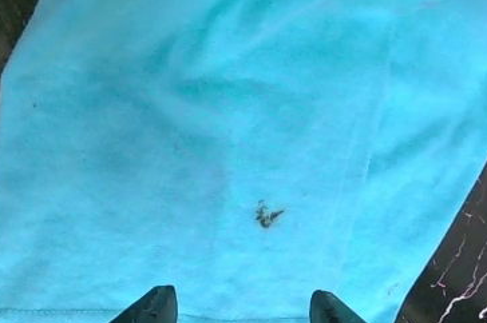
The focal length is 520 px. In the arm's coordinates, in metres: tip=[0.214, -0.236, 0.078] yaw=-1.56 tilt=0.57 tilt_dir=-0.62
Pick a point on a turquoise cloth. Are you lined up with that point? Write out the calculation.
Turquoise cloth: at (254, 106)
Spot straight below the gripper: (187, 225)
Error right in the picture ≈ 0.026 m
Error up in the picture ≈ 0.045 m
Picture right, in the arm's axes = (cos(yaw), sin(yaw)) = (cos(-1.56), sin(-1.56)) = (0.011, -1.000)
Picture up, in the arm's axes = (-sin(yaw), cos(yaw)) = (1.000, 0.011)
Move = error right × picture right + error up × picture up = 0.026 × (0.011, -1.000) + 0.045 × (1.000, 0.011) = (0.045, -0.026) m
Target = tip + move = (0.214, -0.236) + (0.045, -0.026) = (0.259, -0.262) m
Distance to move = √(0.045² + (-0.026)²) = 0.052 m
Lined up (within 0.02 m)? 0.052 ≥ 0.02, so no
